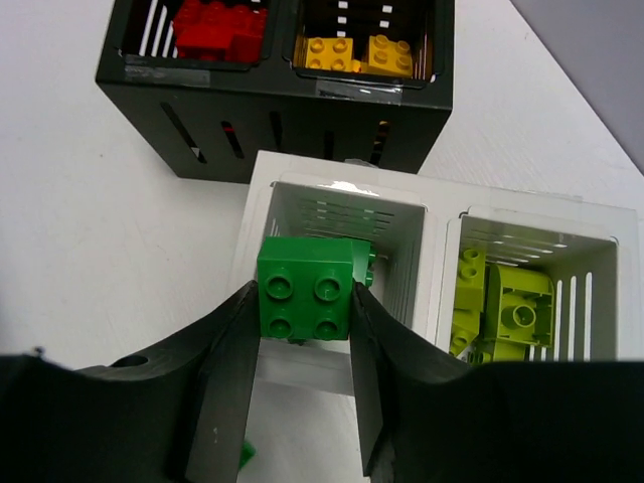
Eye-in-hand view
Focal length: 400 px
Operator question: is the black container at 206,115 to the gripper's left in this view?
yes
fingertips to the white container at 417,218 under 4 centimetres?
no
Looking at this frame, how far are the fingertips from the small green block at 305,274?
1.6 centimetres
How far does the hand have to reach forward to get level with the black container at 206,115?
12.0 centimetres
